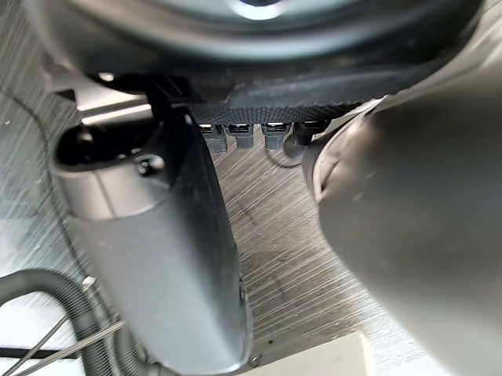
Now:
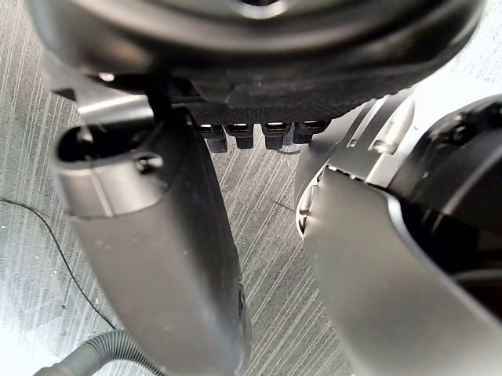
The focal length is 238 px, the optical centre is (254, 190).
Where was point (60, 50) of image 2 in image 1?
on the gripper
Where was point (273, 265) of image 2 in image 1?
hidden
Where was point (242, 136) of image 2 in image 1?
on the gripper
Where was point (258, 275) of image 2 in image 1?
hidden
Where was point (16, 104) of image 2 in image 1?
hidden
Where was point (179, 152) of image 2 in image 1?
on the gripper
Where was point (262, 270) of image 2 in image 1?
hidden
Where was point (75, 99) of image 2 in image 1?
on the gripper
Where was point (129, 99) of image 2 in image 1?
moved
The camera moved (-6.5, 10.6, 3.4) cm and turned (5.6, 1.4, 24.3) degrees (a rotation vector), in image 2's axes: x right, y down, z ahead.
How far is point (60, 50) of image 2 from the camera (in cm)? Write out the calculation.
In image 1: it moves with the camera, so can't triangulate
Estimated depth ~ 4.4 cm
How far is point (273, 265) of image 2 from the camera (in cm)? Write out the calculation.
In image 1: hidden, so can't triangulate
Estimated depth ~ 71.9 cm
